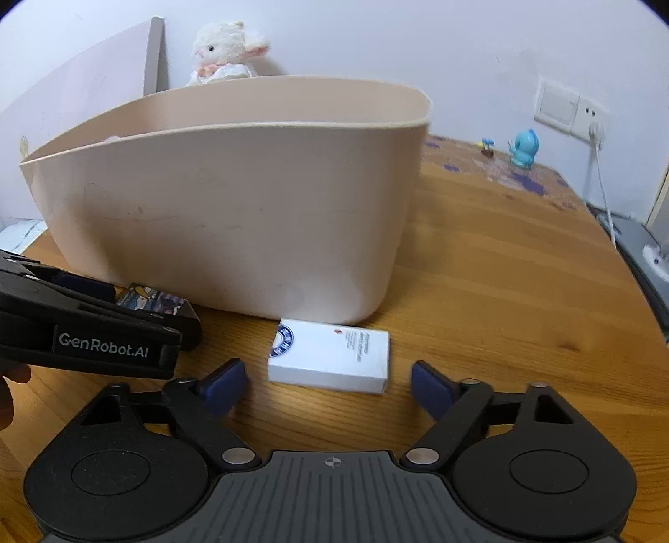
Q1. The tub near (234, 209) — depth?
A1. 11.8 cm.

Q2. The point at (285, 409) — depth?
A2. 14.7 cm.

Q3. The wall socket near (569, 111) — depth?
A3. 38.3 cm.

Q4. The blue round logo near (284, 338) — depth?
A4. 16.0 cm.

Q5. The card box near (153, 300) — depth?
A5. 16.5 cm.

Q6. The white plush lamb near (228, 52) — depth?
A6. 39.7 cm.

